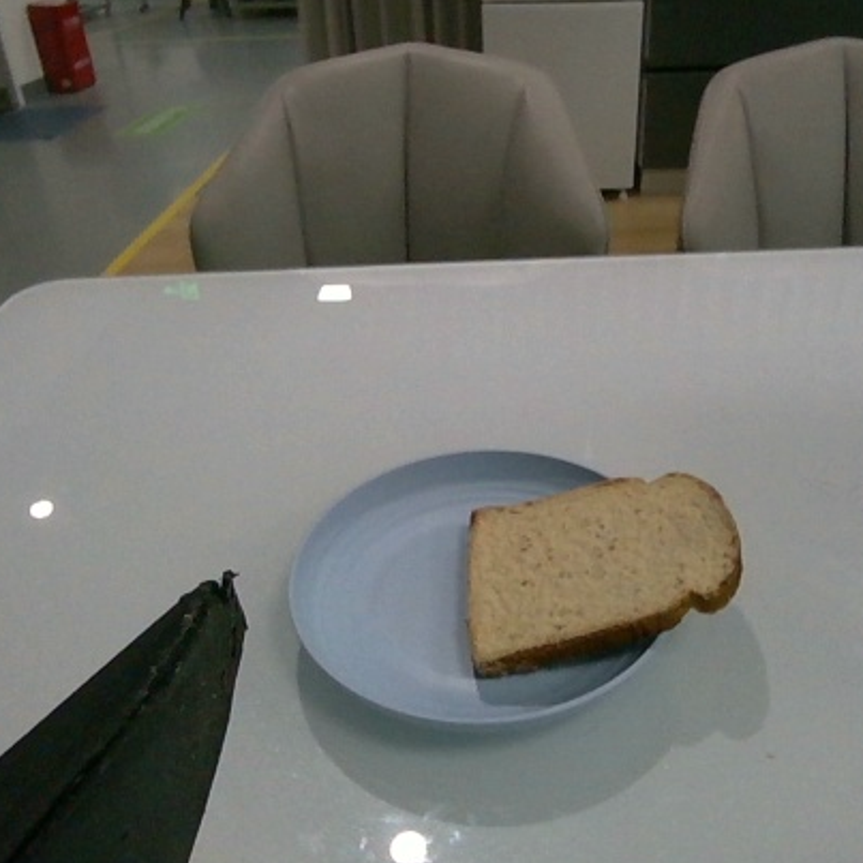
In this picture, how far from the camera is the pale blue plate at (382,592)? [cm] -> 45
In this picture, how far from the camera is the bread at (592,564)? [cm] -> 42
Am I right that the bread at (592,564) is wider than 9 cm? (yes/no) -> Yes.
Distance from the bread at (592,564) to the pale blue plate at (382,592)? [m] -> 0.11
